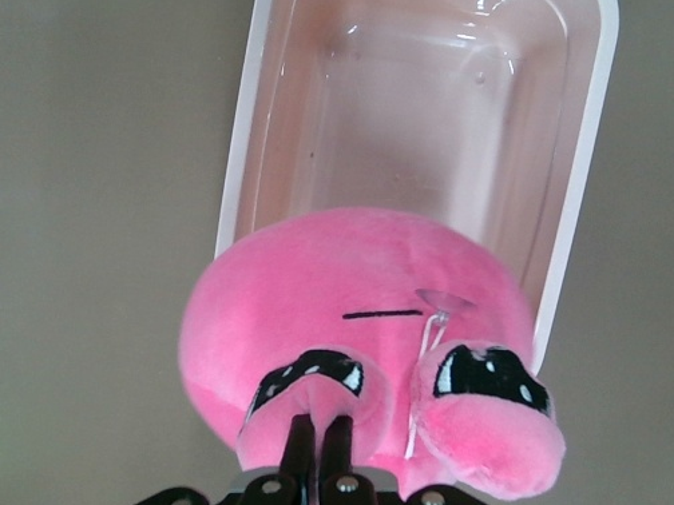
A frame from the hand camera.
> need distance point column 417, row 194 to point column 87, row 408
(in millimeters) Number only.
394
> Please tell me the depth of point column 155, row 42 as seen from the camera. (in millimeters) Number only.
482
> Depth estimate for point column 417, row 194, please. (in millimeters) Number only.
483
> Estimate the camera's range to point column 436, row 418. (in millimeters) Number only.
166
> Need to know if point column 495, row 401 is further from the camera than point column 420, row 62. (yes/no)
No.
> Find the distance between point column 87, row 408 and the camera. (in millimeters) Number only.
530
